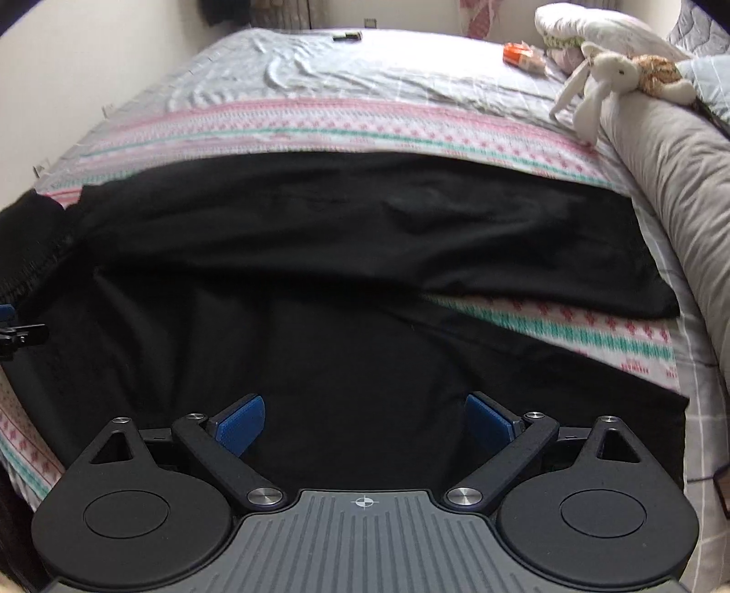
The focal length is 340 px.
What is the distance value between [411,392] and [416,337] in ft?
0.162

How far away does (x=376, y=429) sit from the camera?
245 mm

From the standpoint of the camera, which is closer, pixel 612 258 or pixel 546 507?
pixel 546 507

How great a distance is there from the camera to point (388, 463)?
9.05 inches

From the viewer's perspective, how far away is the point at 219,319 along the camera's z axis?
296 millimetres

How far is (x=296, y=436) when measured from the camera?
242 mm

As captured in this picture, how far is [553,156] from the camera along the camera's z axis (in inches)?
18.14

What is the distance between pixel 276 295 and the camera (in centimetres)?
30.9

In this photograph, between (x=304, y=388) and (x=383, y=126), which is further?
(x=383, y=126)

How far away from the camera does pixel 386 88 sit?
60.0cm

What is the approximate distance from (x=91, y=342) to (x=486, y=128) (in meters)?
0.657

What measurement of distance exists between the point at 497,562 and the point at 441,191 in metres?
0.401

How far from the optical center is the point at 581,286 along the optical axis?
1.002 feet

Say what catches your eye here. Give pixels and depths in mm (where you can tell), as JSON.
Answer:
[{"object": "long grey bolster", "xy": [675, 182]}, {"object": "plush rabbit", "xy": [597, 75], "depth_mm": 390}]

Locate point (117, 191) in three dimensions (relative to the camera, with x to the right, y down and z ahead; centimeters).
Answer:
(-39.8, -20.1, 40.9)

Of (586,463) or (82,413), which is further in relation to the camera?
(82,413)

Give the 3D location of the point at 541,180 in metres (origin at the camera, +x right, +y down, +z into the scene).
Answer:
(0.249, -0.193, 0.408)

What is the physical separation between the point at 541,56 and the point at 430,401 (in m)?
1.126
